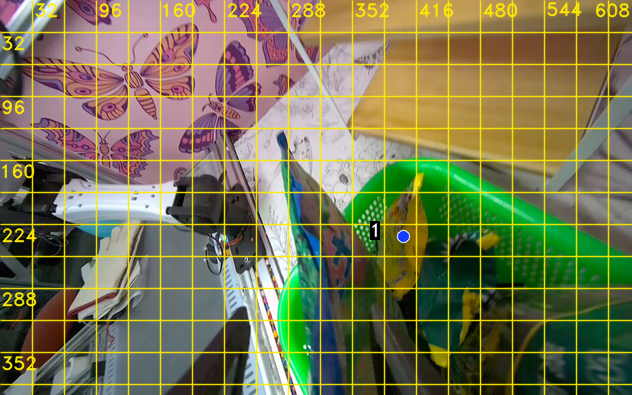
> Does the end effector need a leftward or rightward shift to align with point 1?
right
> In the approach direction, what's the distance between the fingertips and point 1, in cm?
10.5 cm or so.
